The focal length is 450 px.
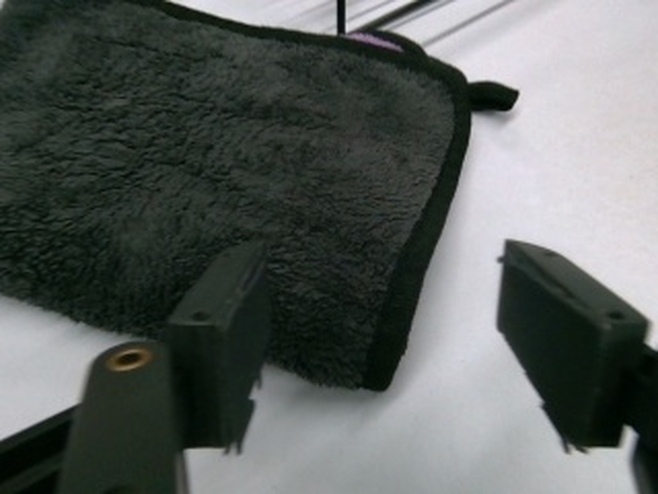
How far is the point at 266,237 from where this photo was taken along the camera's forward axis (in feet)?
0.482

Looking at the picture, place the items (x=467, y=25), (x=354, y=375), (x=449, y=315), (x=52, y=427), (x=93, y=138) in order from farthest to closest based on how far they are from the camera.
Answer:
1. (x=467, y=25)
2. (x=93, y=138)
3. (x=449, y=315)
4. (x=354, y=375)
5. (x=52, y=427)

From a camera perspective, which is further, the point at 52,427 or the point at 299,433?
the point at 299,433

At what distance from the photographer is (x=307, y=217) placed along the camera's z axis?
151 millimetres

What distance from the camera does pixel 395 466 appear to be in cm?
12.8

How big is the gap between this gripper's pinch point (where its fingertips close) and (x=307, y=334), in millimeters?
33

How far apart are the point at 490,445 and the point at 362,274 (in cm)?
6.3

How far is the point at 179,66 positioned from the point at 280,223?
0.310 ft

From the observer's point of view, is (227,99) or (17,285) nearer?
(17,285)

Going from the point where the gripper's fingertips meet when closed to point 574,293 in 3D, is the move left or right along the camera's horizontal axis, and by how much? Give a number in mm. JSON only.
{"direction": "right", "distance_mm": 31}

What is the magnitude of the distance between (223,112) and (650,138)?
18.3 centimetres

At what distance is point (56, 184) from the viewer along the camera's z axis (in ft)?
0.530

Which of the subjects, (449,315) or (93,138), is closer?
(449,315)

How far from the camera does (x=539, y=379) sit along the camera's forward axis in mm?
87

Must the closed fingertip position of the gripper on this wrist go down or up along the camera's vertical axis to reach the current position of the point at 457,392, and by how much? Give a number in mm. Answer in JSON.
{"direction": "down", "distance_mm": 39}

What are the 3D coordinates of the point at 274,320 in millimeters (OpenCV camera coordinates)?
(-16, 22, 134)

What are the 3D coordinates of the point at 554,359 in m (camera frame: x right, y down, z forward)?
(0.042, 0.021, 0.081)

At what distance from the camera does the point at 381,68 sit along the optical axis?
18.9 cm

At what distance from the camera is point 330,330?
13.1 cm

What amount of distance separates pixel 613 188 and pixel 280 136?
0.443 ft

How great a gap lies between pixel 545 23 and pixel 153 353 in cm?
25.1

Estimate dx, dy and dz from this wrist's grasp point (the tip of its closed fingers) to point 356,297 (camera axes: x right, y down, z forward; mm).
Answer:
(-4, 9, 21)

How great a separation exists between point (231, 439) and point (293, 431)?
0.219 feet

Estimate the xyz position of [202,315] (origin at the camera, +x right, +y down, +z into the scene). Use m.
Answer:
(-0.020, 0.011, 0.071)

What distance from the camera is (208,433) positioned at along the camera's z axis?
7.0 cm

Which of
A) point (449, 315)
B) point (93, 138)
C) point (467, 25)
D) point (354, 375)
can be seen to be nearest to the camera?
point (354, 375)

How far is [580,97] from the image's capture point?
0.663 feet
